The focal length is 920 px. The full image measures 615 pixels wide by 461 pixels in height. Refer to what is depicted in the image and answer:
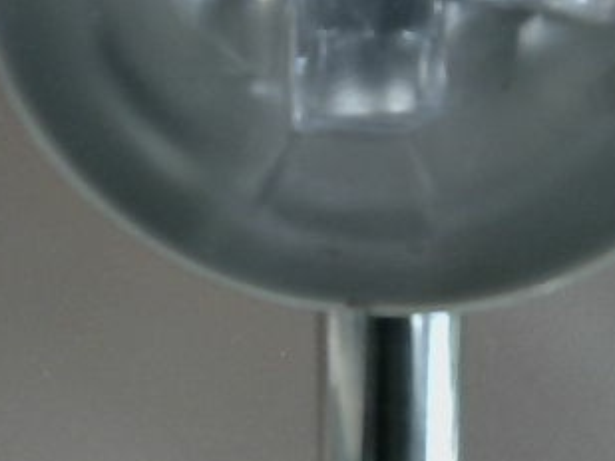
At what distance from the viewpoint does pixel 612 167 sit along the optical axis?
14.6 centimetres

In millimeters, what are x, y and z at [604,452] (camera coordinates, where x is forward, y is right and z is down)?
(388, 123, 92)

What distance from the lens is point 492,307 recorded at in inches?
13.27

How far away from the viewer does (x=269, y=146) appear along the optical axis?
134mm

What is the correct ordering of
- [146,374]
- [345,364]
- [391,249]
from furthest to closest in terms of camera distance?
[146,374] → [391,249] → [345,364]

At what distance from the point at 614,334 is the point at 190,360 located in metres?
0.16

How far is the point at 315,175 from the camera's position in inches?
5.24

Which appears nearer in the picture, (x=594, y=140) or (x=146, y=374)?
(x=594, y=140)

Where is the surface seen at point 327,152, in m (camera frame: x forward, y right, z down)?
(0.133, 0.003, -0.011)

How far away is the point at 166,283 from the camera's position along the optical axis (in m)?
0.33

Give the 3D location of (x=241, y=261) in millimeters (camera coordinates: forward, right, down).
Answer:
(129, -9, 4)

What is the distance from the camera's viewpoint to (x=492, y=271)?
134 millimetres

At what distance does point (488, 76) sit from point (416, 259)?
3.1 centimetres

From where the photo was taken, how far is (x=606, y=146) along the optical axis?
0.14m

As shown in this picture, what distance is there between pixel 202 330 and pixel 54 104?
212 millimetres

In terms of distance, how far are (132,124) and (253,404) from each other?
239 millimetres

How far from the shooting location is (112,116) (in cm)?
13.7

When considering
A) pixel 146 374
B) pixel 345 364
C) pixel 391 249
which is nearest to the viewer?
pixel 345 364

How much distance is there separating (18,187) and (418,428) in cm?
23.3

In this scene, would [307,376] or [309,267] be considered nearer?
[309,267]

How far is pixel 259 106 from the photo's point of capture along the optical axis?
134 millimetres

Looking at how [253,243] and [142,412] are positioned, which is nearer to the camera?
[253,243]
